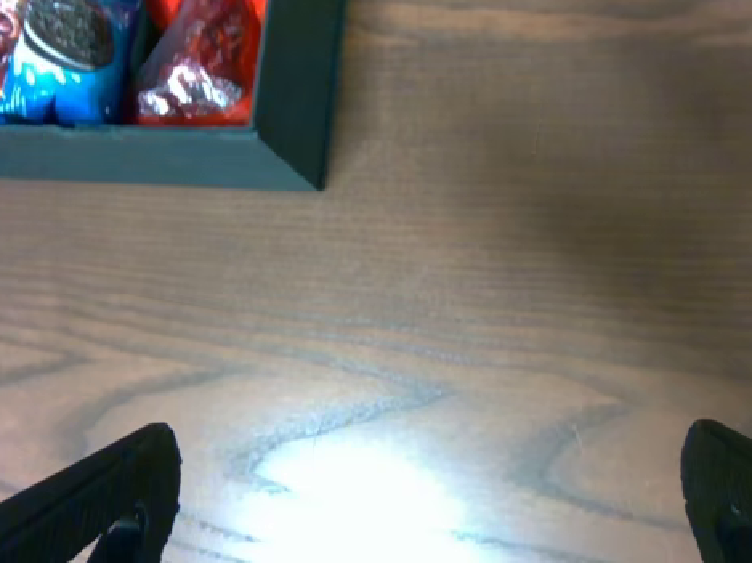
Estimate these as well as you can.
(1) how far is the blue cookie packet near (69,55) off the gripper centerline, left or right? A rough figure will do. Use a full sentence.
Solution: Measured left/right from the fingertips, the blue cookie packet near (69,55) sits 15 cm left.
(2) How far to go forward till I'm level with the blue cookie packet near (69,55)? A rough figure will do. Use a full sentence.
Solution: Measured along the approach axis, the fingertips are short of the blue cookie packet near (69,55) by 16 cm.
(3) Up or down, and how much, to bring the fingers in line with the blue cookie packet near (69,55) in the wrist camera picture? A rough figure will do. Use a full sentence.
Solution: The gripper's vertical error to the blue cookie packet near (69,55), expressed in its own frame, is 6 cm up.
